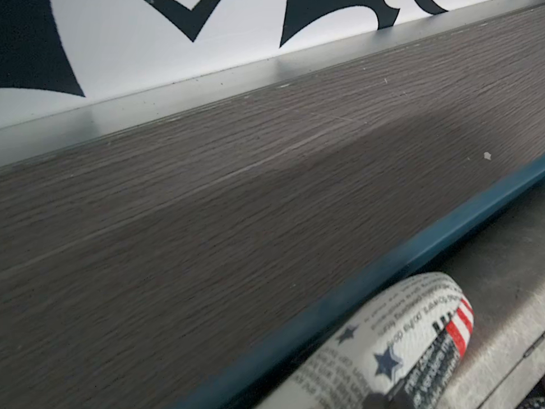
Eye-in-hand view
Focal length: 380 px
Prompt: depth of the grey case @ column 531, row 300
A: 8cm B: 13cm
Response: B

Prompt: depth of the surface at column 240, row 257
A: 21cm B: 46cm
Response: A

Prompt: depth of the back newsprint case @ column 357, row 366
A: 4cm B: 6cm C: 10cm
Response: C

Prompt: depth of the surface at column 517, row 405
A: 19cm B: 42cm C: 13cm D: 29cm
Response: C

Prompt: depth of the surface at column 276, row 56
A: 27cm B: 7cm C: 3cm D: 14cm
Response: A

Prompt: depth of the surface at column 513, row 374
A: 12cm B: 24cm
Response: A

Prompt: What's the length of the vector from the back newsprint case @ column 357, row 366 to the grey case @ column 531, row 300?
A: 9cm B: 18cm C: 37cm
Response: A

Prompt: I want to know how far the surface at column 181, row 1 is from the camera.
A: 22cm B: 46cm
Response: A

